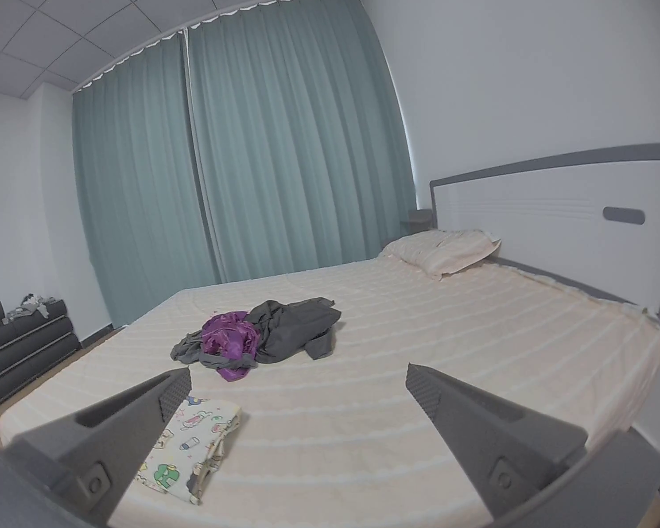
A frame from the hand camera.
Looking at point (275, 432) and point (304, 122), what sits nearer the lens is point (275, 432).
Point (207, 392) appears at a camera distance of 0.48 m.
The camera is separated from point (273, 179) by 1.72 m.
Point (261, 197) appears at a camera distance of 1.74 m.
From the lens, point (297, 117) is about 1.62 m away.
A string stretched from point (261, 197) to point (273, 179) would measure 0.17 m.
